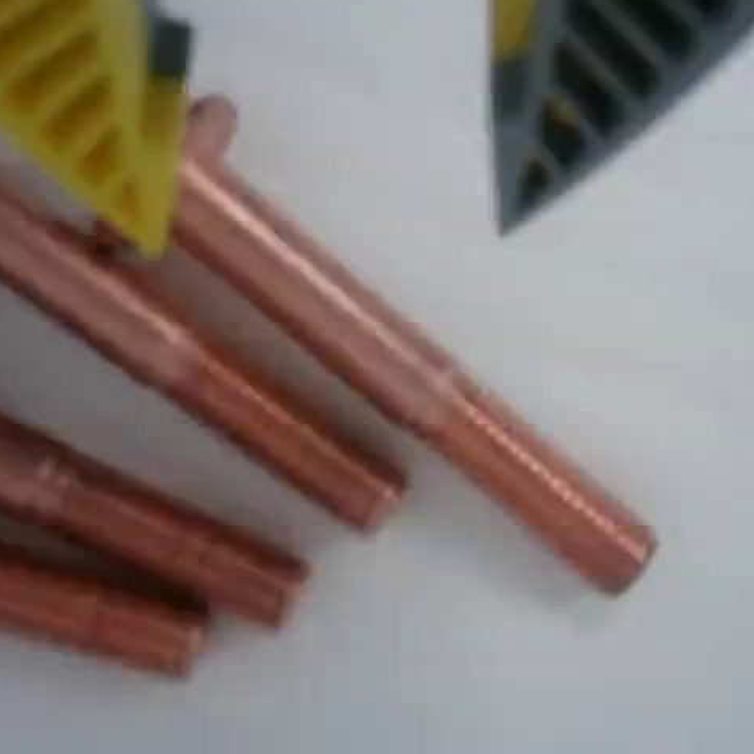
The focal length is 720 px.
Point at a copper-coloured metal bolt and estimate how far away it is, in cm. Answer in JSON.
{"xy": [21, 594], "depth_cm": 15.8}
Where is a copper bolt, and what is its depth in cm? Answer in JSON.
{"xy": [229, 226], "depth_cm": 14.8}
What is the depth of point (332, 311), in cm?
15.2
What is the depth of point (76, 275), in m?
0.149
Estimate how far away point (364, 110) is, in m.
0.166
